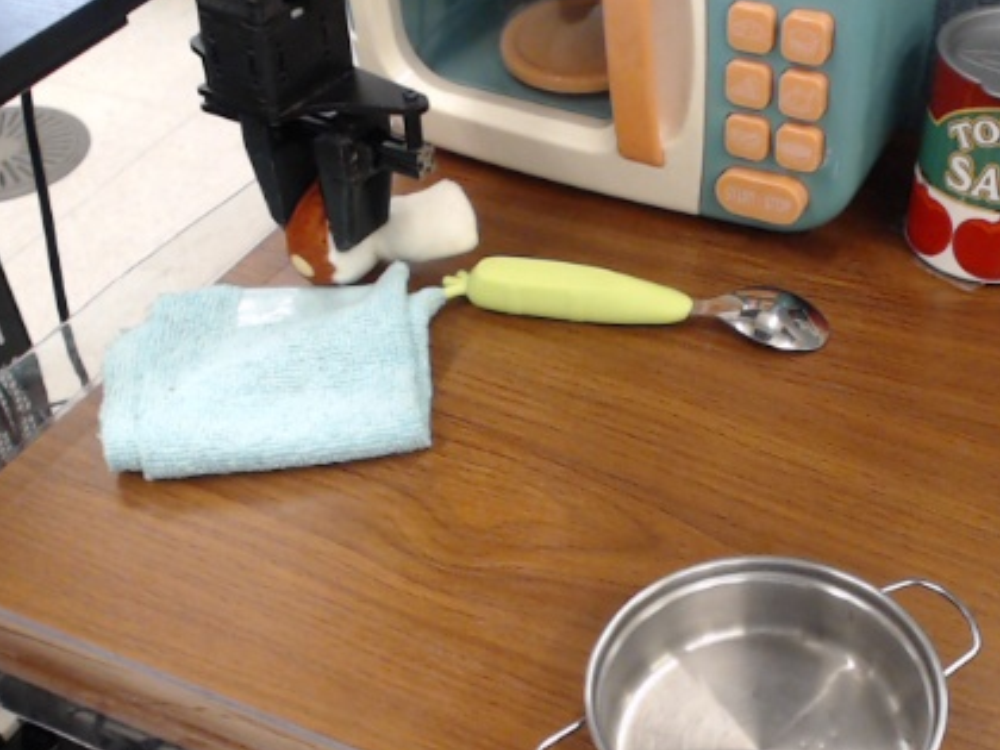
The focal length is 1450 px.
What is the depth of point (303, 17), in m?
0.494
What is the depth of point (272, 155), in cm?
54.6
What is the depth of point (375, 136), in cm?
52.7
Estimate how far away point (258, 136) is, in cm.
53.9
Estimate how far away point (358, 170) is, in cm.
53.0
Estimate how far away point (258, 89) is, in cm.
49.5
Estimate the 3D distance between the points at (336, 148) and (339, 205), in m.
0.025
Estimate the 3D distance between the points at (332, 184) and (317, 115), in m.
0.027
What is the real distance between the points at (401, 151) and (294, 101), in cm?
4.0
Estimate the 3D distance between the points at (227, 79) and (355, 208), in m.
0.065
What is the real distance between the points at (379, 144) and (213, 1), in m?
0.073
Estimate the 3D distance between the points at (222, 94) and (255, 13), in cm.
4.0
